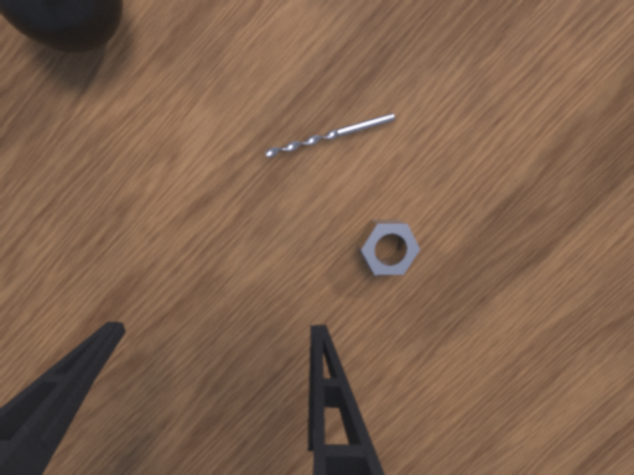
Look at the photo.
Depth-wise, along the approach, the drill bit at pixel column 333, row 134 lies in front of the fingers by 8.3 centimeters.
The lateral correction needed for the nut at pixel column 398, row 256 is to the right.
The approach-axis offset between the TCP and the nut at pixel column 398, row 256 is 6.4 centimeters.
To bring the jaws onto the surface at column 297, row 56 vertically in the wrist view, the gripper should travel 7.6 centimeters up.
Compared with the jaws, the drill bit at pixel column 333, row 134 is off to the right.
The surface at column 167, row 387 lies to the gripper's left.
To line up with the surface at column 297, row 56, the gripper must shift right.
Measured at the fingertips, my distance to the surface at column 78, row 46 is 11.8 centimeters.
